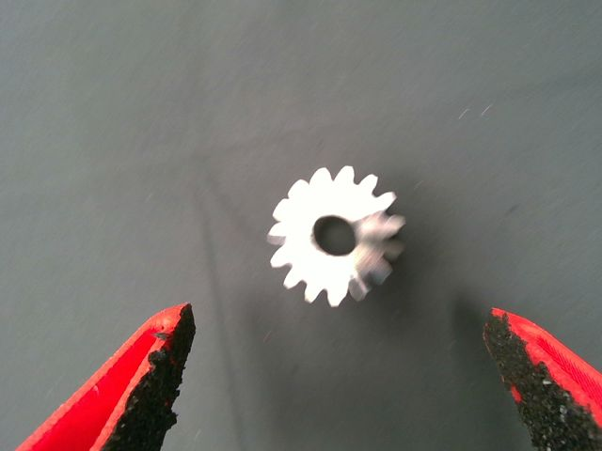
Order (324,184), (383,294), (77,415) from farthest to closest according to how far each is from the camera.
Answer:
(383,294)
(324,184)
(77,415)

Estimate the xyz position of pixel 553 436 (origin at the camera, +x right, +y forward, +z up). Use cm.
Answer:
(4.8, 7.1, -4.0)

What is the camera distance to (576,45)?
133 mm

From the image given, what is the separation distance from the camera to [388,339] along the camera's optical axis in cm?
14.1

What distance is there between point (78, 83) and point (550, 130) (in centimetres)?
19.9

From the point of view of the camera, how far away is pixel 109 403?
0.213 feet

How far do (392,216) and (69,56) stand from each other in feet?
0.535

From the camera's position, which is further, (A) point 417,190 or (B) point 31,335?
(B) point 31,335

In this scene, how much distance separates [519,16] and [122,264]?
0.620ft

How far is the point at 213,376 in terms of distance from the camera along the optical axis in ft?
0.503

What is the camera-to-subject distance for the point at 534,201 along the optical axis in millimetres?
134

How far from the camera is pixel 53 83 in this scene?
16.9 centimetres

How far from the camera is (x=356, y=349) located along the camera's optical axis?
0.471 feet

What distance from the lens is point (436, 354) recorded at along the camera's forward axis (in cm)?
13.8

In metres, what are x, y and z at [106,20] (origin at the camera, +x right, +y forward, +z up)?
(-0.091, 0.165, 0.095)

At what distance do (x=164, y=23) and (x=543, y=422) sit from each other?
0.625 feet

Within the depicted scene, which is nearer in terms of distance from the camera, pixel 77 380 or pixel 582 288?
pixel 582 288

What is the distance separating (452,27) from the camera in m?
0.140

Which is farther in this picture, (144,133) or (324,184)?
(144,133)

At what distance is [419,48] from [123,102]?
0.127 metres

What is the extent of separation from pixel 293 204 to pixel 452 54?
0.086 meters

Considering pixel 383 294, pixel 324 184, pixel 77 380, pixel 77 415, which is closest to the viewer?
pixel 77 415

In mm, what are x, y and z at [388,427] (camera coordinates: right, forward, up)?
(31, 141, -76)
